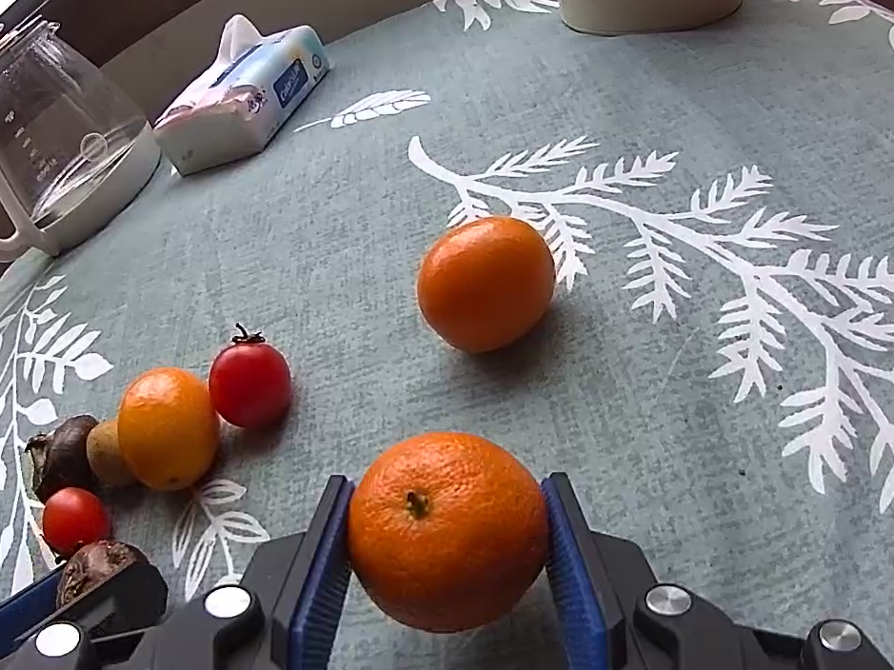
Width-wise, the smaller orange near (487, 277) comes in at 41 millimetres.
